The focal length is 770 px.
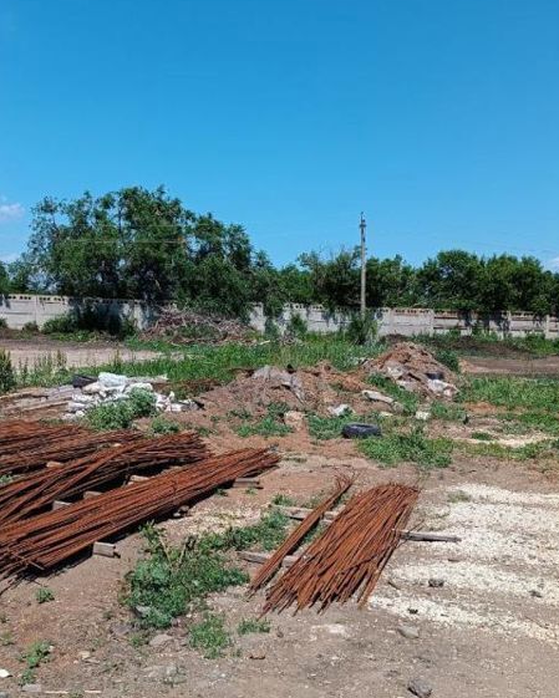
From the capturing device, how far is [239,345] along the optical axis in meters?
26.5

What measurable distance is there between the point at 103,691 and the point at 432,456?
7.23 m

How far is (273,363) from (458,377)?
4.81m

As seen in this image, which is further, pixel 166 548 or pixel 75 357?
pixel 75 357

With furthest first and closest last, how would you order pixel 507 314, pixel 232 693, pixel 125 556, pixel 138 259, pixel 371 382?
pixel 507 314 > pixel 138 259 > pixel 371 382 > pixel 125 556 > pixel 232 693

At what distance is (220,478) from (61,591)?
11.2 feet

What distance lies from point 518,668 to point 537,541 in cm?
283

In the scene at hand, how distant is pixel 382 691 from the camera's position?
4403mm

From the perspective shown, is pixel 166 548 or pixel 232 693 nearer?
pixel 232 693

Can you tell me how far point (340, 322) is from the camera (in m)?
39.8

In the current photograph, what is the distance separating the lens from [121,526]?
681 cm

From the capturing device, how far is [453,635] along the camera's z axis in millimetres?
5245

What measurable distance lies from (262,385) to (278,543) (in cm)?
813

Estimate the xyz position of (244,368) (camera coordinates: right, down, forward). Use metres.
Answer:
(-0.80, 0.45, 17.36)

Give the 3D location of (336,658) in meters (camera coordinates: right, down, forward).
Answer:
(0.34, 1.89, 4.78)

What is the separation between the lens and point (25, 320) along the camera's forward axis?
36625mm

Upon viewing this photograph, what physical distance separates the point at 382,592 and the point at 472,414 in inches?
374

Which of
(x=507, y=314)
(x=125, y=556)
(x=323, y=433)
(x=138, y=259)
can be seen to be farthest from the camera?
(x=507, y=314)

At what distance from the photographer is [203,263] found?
120ft

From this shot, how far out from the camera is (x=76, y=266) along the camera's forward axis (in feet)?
116

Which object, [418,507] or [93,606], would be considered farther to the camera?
[418,507]

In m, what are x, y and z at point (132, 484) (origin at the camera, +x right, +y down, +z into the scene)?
(-1.54, 1.42, 8.02)

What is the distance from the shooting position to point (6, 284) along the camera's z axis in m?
38.6
